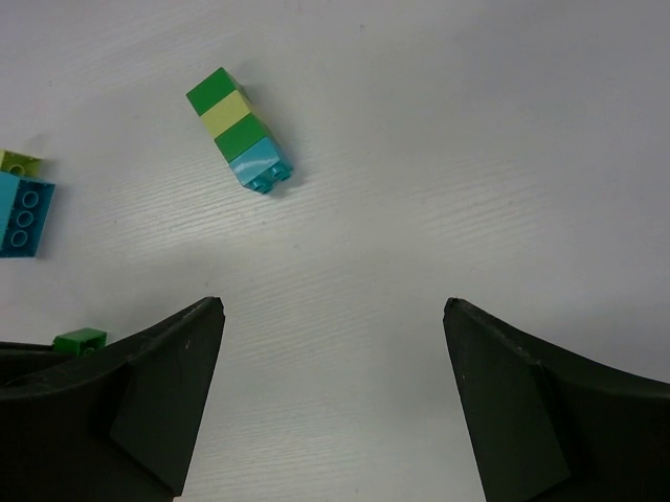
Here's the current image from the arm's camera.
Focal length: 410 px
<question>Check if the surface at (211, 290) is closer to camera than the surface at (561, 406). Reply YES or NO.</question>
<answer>NO.</answer>
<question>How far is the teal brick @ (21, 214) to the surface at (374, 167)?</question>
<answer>About 27.1 cm.</answer>
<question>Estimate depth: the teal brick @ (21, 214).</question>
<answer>About 31.3 cm.</answer>
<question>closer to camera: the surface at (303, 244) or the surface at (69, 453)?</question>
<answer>The surface at (69, 453).</answer>
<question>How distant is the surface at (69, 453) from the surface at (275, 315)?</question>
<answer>About 22.8 cm.</answer>
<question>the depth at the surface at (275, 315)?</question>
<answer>About 29.5 cm.</answer>
